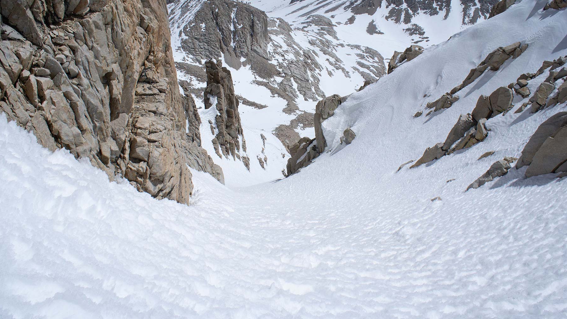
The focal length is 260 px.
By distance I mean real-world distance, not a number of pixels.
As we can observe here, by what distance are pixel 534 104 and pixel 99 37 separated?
1522 cm

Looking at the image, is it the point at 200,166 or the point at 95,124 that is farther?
the point at 200,166

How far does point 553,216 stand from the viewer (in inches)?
206

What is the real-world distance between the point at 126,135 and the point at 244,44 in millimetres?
67677

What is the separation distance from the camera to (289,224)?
851 cm

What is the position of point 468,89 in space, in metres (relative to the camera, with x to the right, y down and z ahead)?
(12.27, -4.65, 17.40)

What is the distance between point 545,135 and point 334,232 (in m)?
6.37

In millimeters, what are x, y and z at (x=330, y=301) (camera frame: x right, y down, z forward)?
(654, 2004, 3697)

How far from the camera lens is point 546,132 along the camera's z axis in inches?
285

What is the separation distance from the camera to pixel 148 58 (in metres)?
8.65

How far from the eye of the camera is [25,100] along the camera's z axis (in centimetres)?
389

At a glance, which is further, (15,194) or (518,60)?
(518,60)

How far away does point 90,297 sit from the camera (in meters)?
2.37

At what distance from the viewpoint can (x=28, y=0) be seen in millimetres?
3994

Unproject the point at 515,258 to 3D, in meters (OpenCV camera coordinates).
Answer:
(3.97, 1.70, 4.52)

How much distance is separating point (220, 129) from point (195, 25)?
172 feet

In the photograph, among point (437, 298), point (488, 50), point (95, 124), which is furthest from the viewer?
point (488, 50)

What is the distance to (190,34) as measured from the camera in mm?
63659

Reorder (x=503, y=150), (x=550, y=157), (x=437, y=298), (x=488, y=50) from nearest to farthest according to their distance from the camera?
(x=437, y=298)
(x=550, y=157)
(x=503, y=150)
(x=488, y=50)

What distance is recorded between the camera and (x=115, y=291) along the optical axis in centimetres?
267

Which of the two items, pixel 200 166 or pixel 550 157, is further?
pixel 200 166

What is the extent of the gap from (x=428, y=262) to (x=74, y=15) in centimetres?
876

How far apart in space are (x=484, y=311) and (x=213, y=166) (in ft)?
57.4
